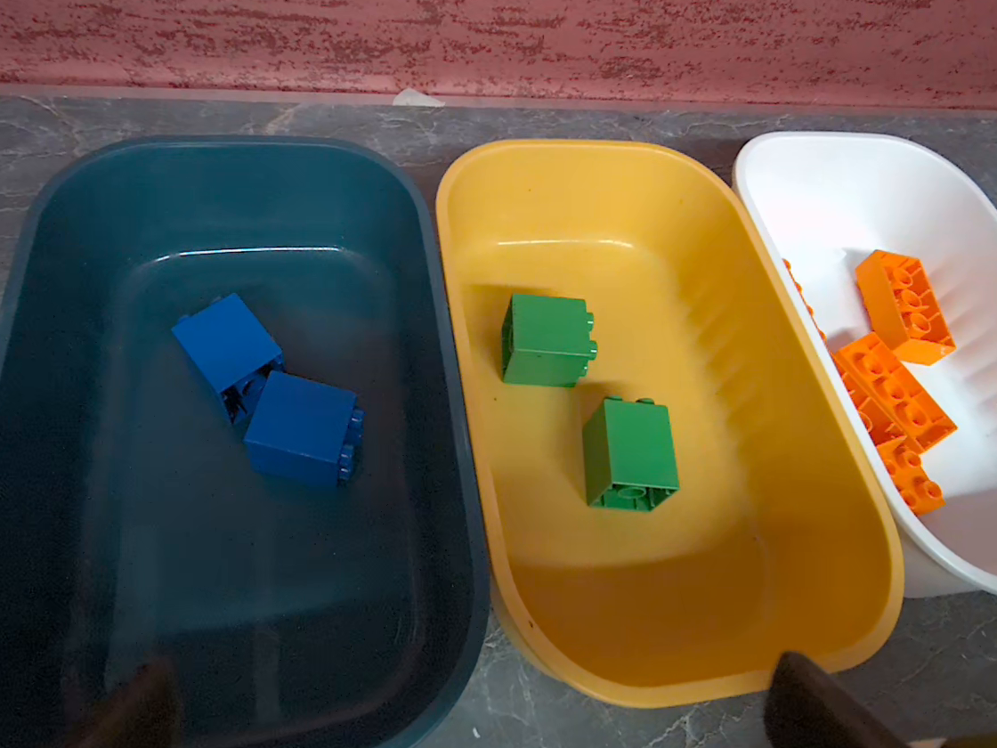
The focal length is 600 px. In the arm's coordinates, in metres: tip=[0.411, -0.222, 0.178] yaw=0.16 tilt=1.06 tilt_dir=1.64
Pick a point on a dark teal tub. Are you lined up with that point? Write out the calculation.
Dark teal tub: at (125, 546)
Where the gripper would land, going straight down: (412, 733)
Gap right in the picture ≈ -0.115 m
Gap up in the picture ≈ 0.064 m
Picture right, in the arm's axes = (cos(yaw), sin(yaw)) = (cos(0.16), sin(0.16)) = (0.987, 0.159)
Picture up, in the arm's axes = (-sin(yaw), cos(yaw)) = (-0.159, 0.987)
Move = gap right × picture right + gap up × picture up = -0.115 × (0.987, 0.159) + 0.064 × (-0.159, 0.987) = (-0.124, 0.045) m
Target = tip + move = (0.411, -0.222) + (-0.124, 0.045) = (0.287, -0.177) m
Distance to move = √((-0.124)² + 0.045²) = 0.132 m
Lined up (within 0.02 m)? 0.132 ≥ 0.02, so no
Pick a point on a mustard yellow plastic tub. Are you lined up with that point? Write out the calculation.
Mustard yellow plastic tub: at (659, 605)
Where the gripper would land, going straight down: (412, 733)
Gap right in the picture ≈ 0.112 m
Gap up in the picture ≈ 0.048 m
Picture right, in the arm's axes = (cos(yaw), sin(yaw)) = (cos(0.16), sin(0.16)) = (0.987, 0.159)
Picture up, in the arm's axes = (-sin(yaw), cos(yaw)) = (-0.159, 0.987)
Move = gap right × picture right + gap up × picture up = 0.112 × (0.987, 0.159) + 0.048 × (-0.159, 0.987) = (0.103, 0.065) m
Target = tip + move = (0.411, -0.222) + (0.103, 0.065) = (0.514, -0.157) m
Distance to move = √(0.103² + 0.065²) = 0.122 m
Lined up (within 0.02 m)? 0.122 ≥ 0.02, so no
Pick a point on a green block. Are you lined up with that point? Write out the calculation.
Green block: at (629, 465)
Where the gripper would land, going straight down: (412, 733)
Gap right in the picture ≈ 0.093 m
Gap up in the picture ≈ 0.095 m
Picture right, in the arm's axes = (cos(yaw), sin(yaw)) = (cos(0.16), sin(0.16)) = (0.987, 0.159)
Picture up, in the arm's axes = (-sin(yaw), cos(yaw)) = (-0.159, 0.987)
Move = gap right × picture right + gap up × picture up = 0.093 × (0.987, 0.159) + 0.095 × (-0.159, 0.987) = (0.077, 0.109) m
Target = tip + move = (0.411, -0.222) + (0.077, 0.109) = (0.488, -0.113) m
Distance to move = √(0.077² + 0.109²) = 0.133 m
Lined up (within 0.02 m)? 0.133 ≥ 0.02, so no
